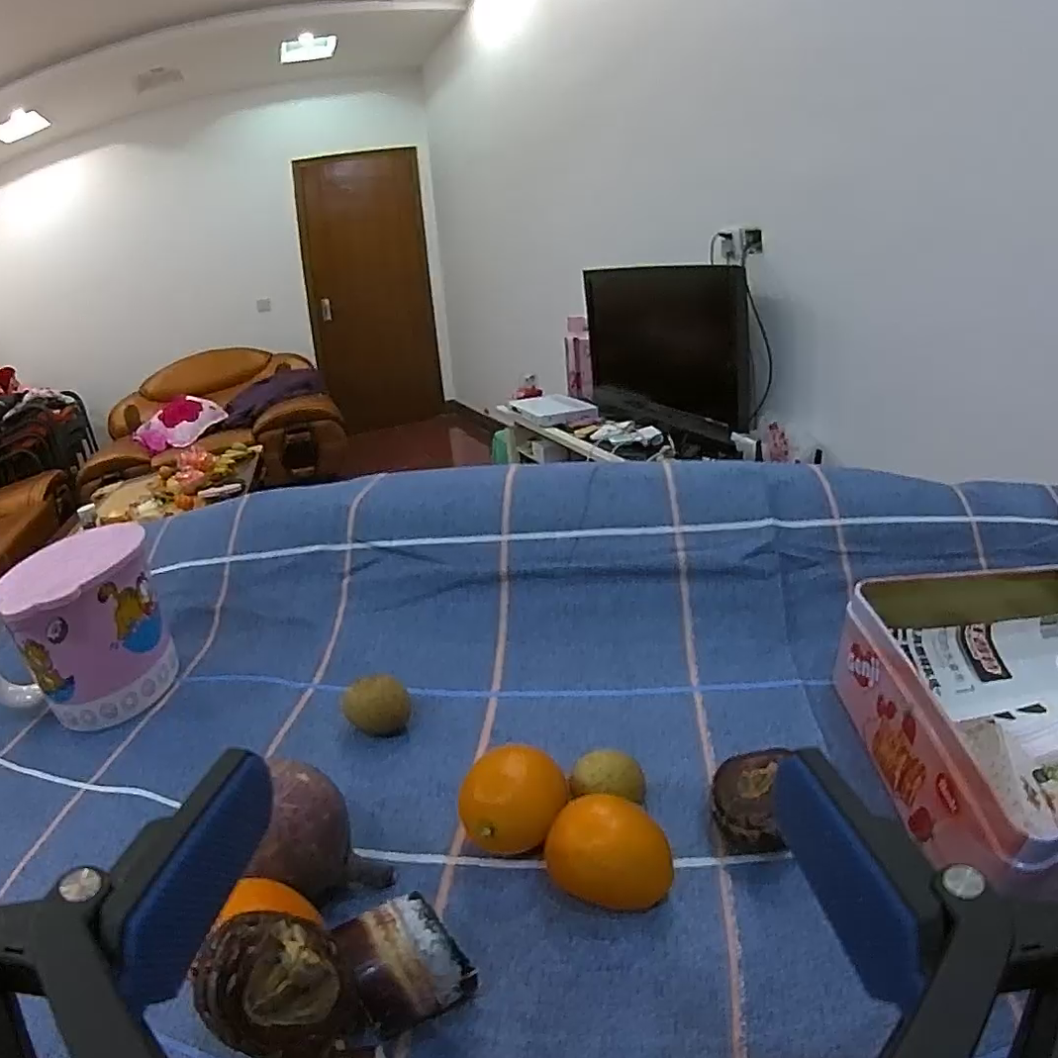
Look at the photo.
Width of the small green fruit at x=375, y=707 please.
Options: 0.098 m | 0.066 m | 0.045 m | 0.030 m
0.030 m

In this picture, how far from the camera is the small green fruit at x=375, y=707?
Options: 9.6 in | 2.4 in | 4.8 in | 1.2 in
9.6 in

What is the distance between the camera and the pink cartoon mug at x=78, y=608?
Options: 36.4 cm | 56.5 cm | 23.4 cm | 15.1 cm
23.4 cm

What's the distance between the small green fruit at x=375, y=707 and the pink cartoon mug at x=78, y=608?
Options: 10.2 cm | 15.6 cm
15.6 cm

